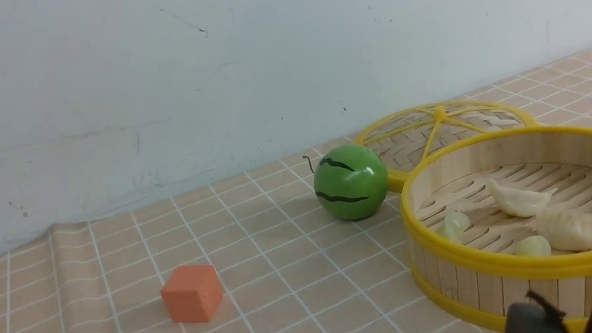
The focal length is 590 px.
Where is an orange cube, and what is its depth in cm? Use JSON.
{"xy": [192, 290], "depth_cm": 48.7}
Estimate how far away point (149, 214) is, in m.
0.702
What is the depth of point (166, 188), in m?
0.738
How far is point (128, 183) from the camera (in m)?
0.716
